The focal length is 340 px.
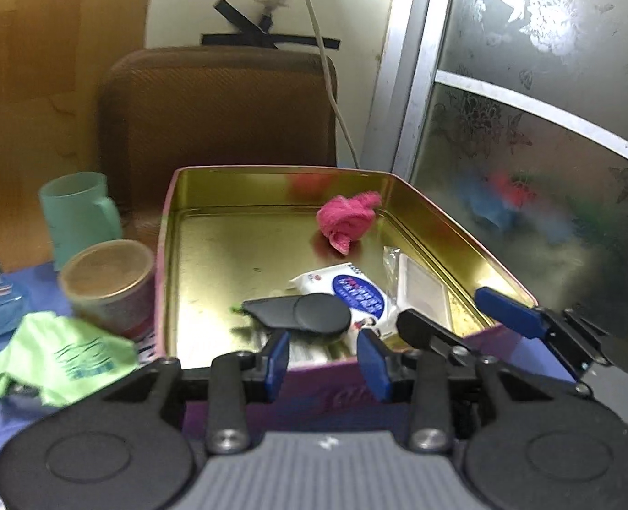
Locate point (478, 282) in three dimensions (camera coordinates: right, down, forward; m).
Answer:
(0.174, 0.029, 0.331)

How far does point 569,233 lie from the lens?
40.8 centimetres

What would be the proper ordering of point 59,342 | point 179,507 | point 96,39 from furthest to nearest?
point 96,39, point 59,342, point 179,507

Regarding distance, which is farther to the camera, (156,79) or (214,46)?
(214,46)

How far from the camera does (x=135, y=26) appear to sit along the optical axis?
298 mm

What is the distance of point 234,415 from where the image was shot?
0.069 m

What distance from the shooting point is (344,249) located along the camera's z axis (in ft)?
1.279

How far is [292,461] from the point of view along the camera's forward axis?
53 mm

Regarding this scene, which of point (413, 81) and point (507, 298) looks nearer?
point (507, 298)

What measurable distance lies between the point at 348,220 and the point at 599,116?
390 millimetres

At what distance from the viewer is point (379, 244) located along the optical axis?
43.1 centimetres

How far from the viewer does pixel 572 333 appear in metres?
0.150

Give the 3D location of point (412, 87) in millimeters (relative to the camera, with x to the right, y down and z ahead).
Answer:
(178, -308, 553)

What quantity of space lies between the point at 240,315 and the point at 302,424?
0.115m

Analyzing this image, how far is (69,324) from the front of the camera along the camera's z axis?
0.678 feet

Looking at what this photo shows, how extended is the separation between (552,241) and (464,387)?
0.488 m

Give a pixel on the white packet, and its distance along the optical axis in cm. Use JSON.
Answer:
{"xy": [421, 287], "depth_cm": 30.8}

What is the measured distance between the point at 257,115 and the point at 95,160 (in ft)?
0.742
